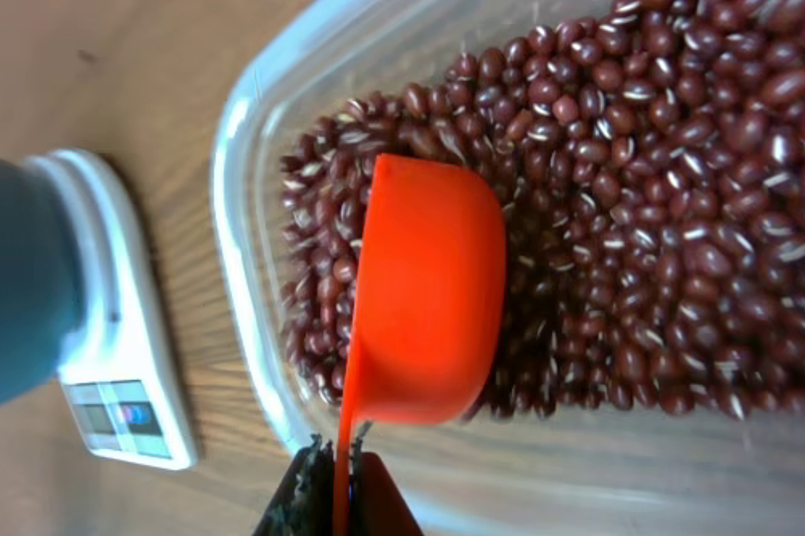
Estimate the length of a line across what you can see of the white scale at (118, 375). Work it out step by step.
True span ≈ 21.6 cm
Opposite edges: (62, 151), (140, 465)
Apparent span = √((140 − 62)² + (465 − 151)²) = 324 px
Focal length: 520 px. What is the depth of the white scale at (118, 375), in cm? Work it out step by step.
Depth = focal length × true span / apparent span = 520 × 21.6 / 324 = 34.7 cm
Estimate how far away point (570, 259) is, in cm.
12.9
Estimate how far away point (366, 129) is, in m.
0.14
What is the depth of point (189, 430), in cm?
32.2
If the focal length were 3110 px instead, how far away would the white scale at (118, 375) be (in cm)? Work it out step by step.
Depth = focal length × true span / apparent span = 3110 × 21.6 / 324 = 207.3 cm
